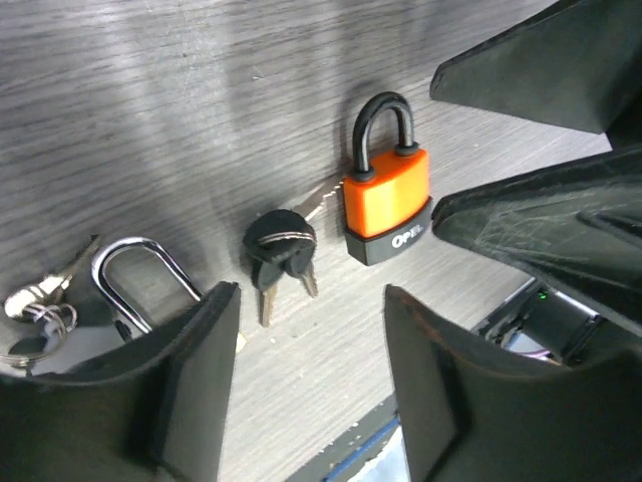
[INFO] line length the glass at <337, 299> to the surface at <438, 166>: Not in view.
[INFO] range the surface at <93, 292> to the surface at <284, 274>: 79 millimeters.
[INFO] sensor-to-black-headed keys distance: 142 millimeters.
